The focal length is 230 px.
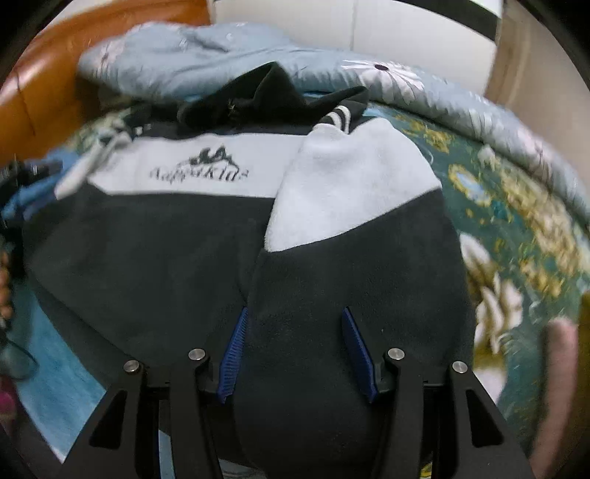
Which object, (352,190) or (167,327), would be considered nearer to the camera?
(167,327)

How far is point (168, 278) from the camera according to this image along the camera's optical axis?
0.145 m

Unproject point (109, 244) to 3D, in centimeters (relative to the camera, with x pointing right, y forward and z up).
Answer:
(-17.7, 16.2, 0.8)

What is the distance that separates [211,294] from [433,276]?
0.476 feet

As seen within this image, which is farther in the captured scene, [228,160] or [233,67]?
[233,67]

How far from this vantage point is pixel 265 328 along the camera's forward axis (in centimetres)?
11.5

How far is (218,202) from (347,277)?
0.421 ft

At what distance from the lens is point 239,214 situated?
17.7cm

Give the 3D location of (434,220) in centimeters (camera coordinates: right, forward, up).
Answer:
(10.9, 14.9, 2.4)

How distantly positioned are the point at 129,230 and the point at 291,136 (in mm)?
208

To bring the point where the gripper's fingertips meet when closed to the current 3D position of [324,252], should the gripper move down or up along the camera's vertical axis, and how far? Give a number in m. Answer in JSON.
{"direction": "up", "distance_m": 0.037}

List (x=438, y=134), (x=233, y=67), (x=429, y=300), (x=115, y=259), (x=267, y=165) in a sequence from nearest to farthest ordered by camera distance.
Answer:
(x=429, y=300) < (x=115, y=259) < (x=267, y=165) < (x=438, y=134) < (x=233, y=67)

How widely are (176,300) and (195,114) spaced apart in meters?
0.270

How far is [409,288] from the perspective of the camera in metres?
0.123

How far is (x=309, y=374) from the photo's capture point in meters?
0.099

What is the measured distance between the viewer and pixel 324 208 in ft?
0.514

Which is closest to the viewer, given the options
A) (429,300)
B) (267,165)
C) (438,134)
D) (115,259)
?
(429,300)

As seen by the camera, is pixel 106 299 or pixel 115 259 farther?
pixel 115 259

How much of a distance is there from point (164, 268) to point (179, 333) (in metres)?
0.053

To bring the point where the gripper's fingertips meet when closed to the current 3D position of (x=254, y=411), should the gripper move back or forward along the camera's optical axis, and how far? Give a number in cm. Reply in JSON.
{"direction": "back", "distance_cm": 4.3}

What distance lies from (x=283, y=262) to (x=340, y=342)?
0.194 feet

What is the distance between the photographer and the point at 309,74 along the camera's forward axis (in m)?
0.377

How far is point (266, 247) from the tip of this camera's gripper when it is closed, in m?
0.048

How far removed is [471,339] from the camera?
99 mm

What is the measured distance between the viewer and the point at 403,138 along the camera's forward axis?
191mm

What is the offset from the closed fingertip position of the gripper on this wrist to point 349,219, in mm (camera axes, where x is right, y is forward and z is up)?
(37, 24, 59)

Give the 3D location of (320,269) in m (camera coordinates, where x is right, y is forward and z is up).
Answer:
(0.016, 0.135, -0.010)
